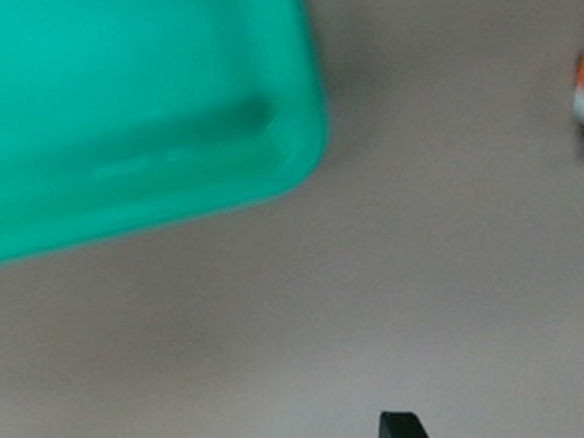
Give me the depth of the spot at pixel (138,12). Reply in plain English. From where the picture was taken, the spot at pixel (138,12) is about 14.5 inches away.
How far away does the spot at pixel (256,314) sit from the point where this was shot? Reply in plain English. The distance from the camera to the spot at pixel (256,314) is 19.0 inches.
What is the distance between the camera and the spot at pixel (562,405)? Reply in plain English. The spot at pixel (562,405) is at a depth of 21.5 inches.
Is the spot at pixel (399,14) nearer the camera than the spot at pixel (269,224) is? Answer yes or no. yes
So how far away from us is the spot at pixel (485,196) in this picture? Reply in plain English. The depth of the spot at pixel (485,196) is 17.7 inches.
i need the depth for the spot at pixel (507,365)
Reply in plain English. Along the camera's viewing axis, the spot at pixel (507,365) is 20.5 inches out.
